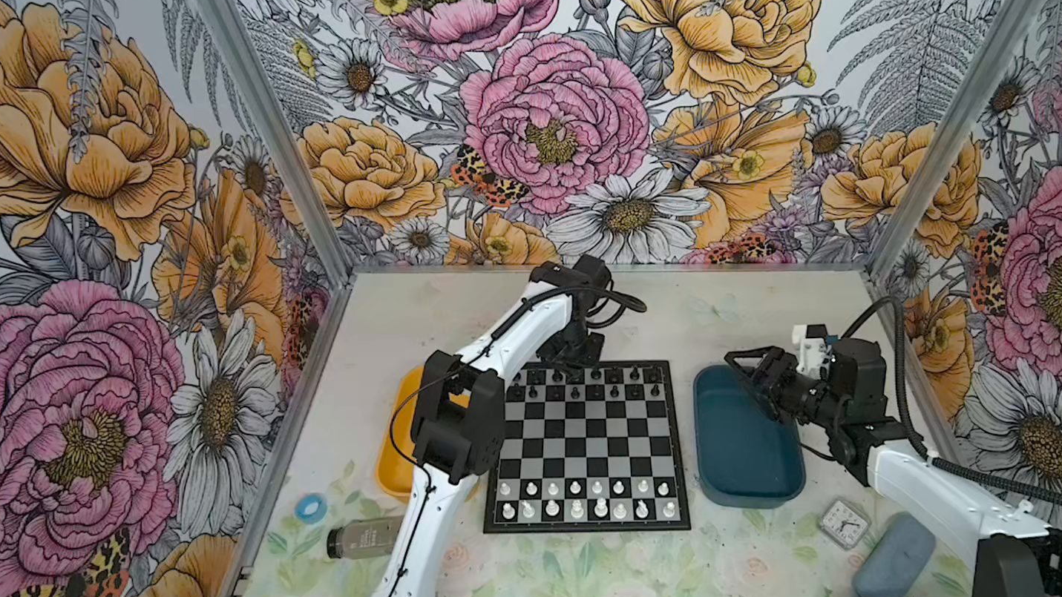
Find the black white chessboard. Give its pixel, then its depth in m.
(584, 446), 0.947 m
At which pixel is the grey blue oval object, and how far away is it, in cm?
(894, 563), 81.2 cm
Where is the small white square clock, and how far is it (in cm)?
(842, 522), 86.3 cm
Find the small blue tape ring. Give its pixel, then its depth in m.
(311, 508), 0.899 m
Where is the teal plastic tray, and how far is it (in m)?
(749, 455), 0.932 m
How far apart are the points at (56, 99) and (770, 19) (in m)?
0.93
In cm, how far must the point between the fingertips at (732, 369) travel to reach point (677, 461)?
18.4
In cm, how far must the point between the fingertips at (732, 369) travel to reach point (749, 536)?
25.9
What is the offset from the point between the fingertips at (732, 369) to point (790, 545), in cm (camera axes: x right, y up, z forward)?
8.7, -26.9, -0.6
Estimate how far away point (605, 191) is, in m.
1.12
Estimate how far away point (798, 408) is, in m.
0.76
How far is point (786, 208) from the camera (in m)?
1.16
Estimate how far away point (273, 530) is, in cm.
88.0
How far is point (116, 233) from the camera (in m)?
0.68
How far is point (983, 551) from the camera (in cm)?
44.6
